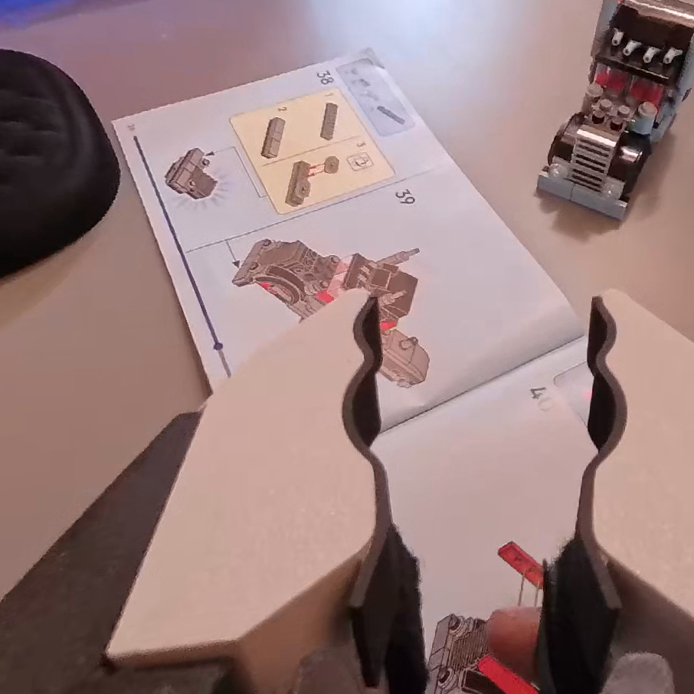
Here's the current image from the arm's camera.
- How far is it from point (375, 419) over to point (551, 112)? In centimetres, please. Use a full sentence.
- Taking depth into account, point (375, 419) and point (551, 112) are 23 cm apart.
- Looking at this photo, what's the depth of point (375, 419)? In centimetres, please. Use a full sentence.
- Point (375, 419) sits 11 cm from the camera.
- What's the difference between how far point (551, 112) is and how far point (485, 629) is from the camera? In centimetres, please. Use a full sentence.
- Behind point (485, 629), at a greater camera distance, sits point (551, 112), by 11 cm.
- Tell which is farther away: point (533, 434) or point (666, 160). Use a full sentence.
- Between point (533, 434) and point (666, 160), the more distant from the lens is point (666, 160).
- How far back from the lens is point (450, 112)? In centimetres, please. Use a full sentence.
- The distance between the lens and point (450, 112) is 29 cm.
